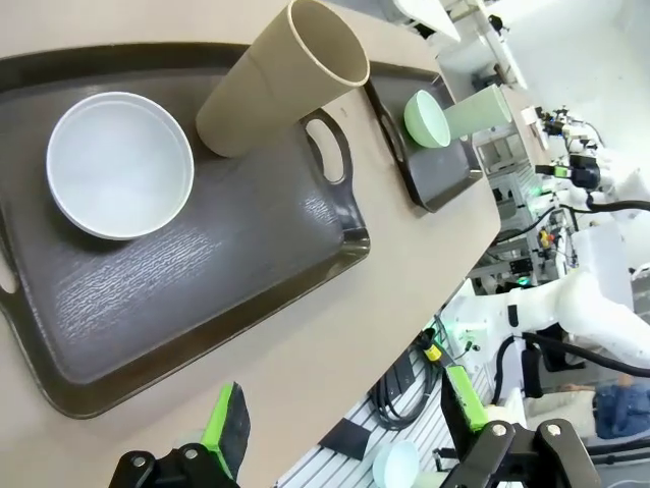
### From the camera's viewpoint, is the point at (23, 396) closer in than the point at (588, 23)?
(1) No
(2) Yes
2

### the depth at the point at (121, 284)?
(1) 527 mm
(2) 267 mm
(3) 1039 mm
2

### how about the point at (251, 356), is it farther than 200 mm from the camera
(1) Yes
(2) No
1

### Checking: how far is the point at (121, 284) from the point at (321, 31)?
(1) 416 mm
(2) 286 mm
2

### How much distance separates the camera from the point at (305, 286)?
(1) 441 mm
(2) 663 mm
1

